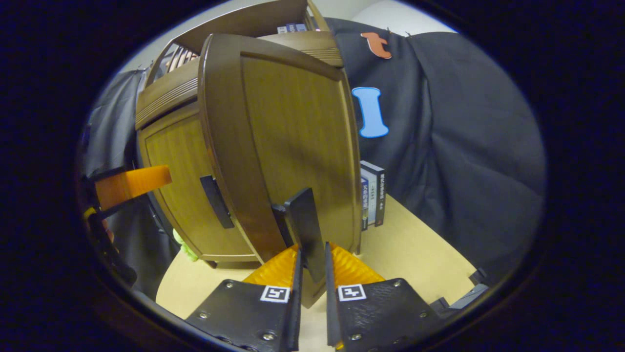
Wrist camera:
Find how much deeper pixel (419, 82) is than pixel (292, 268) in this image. The gap is 61.1 centimeters.
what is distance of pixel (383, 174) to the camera 50.7 centimeters, roughly.
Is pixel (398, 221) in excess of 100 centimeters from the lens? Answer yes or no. No
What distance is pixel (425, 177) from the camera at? Somewhere near 91.4 centimeters.
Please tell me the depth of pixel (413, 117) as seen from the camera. Roughly 76.8 centimeters.
